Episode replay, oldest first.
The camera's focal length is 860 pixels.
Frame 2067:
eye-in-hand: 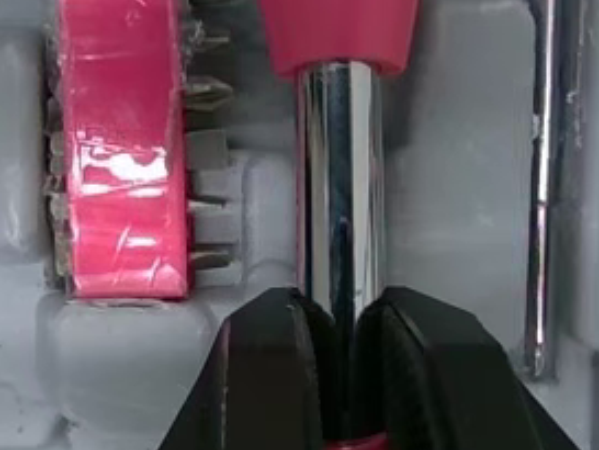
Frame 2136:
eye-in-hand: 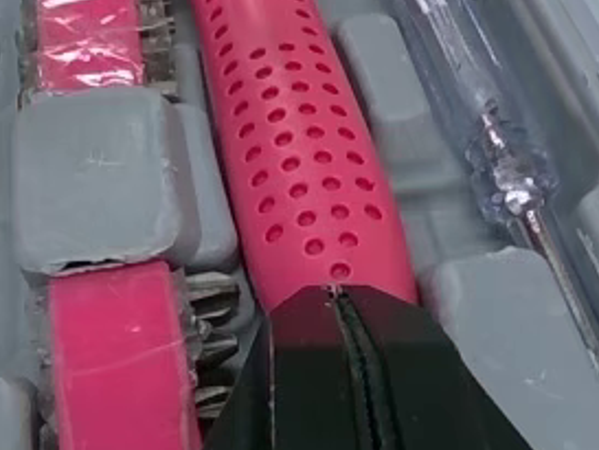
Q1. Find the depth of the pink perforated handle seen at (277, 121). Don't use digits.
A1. One hundred twenty millimetres.

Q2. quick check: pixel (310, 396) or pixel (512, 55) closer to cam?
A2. Pixel (310, 396).

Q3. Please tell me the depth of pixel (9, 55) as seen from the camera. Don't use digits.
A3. One hundred forty-nine millimetres.

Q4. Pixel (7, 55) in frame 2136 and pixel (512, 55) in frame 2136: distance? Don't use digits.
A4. Eighty-five millimetres.

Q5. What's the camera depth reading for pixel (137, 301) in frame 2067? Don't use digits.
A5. One hundred sixteen millimetres.

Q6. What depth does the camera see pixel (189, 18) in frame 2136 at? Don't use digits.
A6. One hundred forty-four millimetres.

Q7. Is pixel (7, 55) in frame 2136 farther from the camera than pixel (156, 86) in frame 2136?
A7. Yes.

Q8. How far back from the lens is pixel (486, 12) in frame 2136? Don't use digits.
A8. One hundred thirty-eight millimetres.

